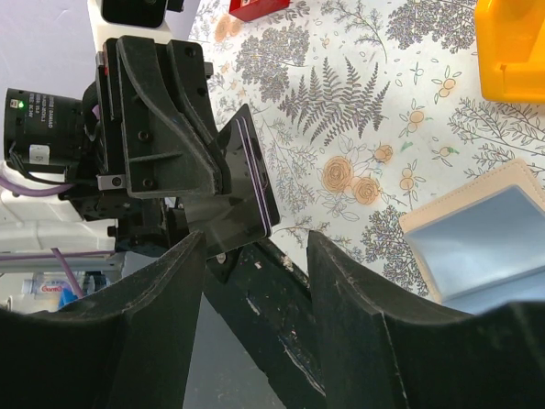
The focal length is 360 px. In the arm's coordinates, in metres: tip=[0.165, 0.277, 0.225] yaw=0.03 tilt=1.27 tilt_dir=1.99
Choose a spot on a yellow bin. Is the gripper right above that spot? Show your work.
Yellow bin: pixel (514, 5)
Spot straight below the gripper: (457, 255)
Gap right in the image ≈ 0.071 m
Gap up in the image ≈ 0.153 m
Image right, in the arm's axes = (cos(yaw), sin(yaw)) = (cos(0.03), sin(0.03)) = (1.000, 0.030)
Image up, in the arm's axes = (-sin(yaw), cos(yaw)) = (-0.030, 1.000)
Move = gap right × image right + gap up × image up = 0.071 × (1.000, 0.030) + 0.153 × (-0.030, 1.000) = (0.066, 0.155) m
New position = tip + move = (0.165, 0.277) + (0.066, 0.155) = (0.231, 0.432) m
Distance to move = √(0.066² + 0.155²) = 0.168 m
Lined up (within 0.02 m)? 0.168 ≥ 0.02, so no
